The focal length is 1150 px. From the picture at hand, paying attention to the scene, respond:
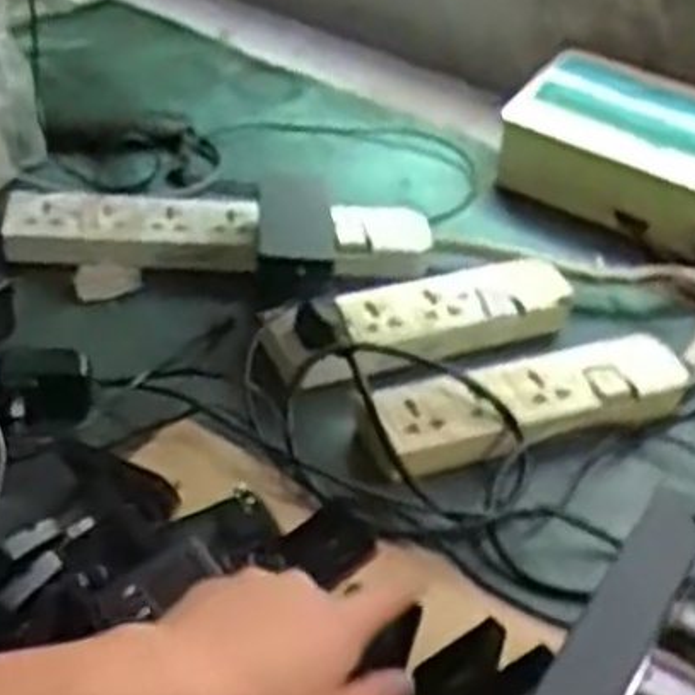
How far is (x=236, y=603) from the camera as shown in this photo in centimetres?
47.8

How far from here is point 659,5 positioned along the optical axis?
40.87 inches

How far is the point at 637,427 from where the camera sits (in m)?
0.748

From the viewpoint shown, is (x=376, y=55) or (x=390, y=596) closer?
(x=390, y=596)

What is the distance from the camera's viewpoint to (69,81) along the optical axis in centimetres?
104.7

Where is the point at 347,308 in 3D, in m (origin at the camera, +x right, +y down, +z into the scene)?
(0.000, -0.026, 0.778)

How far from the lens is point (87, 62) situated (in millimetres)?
1058

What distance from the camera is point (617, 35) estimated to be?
42.22 inches

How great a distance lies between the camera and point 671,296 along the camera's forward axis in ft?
2.837

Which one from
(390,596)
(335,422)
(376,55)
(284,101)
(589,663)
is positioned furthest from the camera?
(376,55)

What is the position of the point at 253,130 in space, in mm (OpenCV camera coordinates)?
(-81, -187, 999)

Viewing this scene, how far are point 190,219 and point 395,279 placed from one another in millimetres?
155

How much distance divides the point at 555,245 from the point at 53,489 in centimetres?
46.3

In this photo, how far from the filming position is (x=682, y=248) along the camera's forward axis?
90.5 centimetres

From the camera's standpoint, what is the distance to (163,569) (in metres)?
0.566

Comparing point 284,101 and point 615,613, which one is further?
point 284,101

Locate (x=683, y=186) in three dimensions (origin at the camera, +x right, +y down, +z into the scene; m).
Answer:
(0.259, -0.123, 0.898)

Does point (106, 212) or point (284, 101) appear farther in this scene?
point (284, 101)

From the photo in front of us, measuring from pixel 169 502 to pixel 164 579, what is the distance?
0.078 meters

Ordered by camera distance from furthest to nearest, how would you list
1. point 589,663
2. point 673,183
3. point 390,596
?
point 673,183 > point 390,596 > point 589,663

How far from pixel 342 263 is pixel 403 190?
15.1cm

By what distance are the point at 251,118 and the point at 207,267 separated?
250 mm

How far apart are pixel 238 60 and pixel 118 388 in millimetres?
454
